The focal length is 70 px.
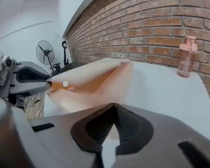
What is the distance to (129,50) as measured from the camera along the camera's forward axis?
46.7cm

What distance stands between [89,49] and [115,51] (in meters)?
0.552

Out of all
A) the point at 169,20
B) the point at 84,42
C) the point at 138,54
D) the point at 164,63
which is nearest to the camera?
the point at 169,20

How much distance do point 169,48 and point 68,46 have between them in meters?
2.673

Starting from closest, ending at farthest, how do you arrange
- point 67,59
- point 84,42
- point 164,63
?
point 164,63, point 84,42, point 67,59

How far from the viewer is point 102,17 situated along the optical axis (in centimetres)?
48.0

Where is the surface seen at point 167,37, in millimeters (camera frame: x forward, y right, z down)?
(220, 350, -246)

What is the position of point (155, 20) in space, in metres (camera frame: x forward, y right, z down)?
(0.214, 0.289, -0.354)

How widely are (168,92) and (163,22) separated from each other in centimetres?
38.1

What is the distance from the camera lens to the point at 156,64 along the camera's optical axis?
0.359 metres

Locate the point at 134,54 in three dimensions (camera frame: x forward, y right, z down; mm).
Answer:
(459, 224, -221)

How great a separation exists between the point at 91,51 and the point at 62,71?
60.3cm

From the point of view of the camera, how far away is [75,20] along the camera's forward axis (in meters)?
0.863

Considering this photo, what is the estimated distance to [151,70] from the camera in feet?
1.033

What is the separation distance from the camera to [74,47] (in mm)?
1557

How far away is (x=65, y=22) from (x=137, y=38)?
159.1 cm

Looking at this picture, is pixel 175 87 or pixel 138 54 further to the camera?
pixel 138 54

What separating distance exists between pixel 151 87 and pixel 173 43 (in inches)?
12.05

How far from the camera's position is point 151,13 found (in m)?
0.203

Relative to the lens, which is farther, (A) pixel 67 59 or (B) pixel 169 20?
(A) pixel 67 59

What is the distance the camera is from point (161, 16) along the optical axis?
173 millimetres

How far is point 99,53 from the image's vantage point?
0.800 m

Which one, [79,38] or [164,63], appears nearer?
[164,63]
